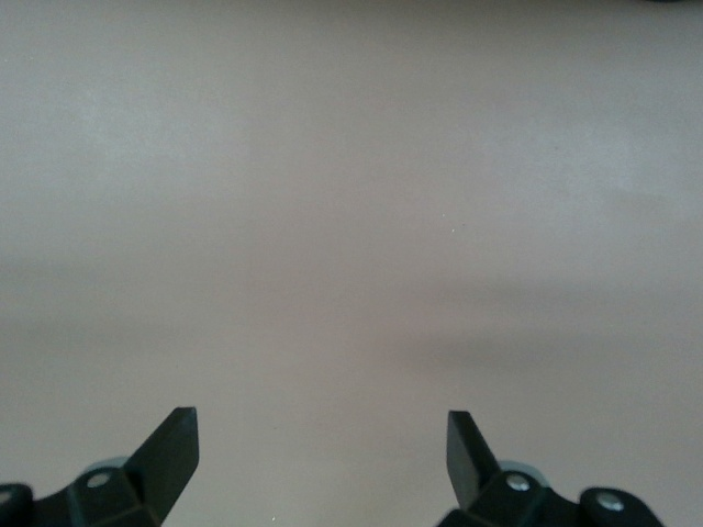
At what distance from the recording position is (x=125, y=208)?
1.724 feet

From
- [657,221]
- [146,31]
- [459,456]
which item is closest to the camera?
[459,456]

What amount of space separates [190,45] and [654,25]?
0.556m

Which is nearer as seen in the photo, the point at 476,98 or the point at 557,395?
the point at 476,98

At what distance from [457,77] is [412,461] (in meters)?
0.513

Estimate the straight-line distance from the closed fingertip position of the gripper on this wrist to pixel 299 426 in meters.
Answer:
0.454

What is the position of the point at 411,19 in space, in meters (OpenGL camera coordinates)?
(0.068, 0.292, -0.501)

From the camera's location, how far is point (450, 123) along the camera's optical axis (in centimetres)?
52.2

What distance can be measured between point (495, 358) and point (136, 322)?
479 mm

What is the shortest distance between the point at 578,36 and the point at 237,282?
51.8cm

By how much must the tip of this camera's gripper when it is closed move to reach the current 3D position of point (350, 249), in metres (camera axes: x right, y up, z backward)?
(0.007, 0.079, -0.381)

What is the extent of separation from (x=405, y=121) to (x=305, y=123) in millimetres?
122

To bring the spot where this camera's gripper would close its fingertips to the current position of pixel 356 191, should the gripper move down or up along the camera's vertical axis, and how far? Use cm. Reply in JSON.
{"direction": "up", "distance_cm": 15.2}

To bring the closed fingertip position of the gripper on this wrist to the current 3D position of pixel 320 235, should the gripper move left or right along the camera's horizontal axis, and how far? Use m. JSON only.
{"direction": "left", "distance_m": 0.032}

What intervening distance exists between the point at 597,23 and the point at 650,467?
0.603 m

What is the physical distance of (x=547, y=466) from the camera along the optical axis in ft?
1.970

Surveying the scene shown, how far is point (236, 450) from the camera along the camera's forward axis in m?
0.585

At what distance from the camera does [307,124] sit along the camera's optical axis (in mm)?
518

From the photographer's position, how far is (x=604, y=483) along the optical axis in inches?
23.76

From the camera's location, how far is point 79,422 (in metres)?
0.570

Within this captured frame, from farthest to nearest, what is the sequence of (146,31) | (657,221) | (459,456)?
(657,221), (146,31), (459,456)

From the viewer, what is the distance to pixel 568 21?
19.90 inches

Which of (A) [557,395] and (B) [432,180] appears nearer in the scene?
(B) [432,180]

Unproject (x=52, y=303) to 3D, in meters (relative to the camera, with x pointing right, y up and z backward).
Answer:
(-0.389, -0.049, -0.541)

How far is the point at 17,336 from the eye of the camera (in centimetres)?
54.7

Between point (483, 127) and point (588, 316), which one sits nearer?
point (483, 127)

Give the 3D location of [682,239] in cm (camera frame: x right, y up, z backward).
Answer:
(43.2, 3.3, -55.4)
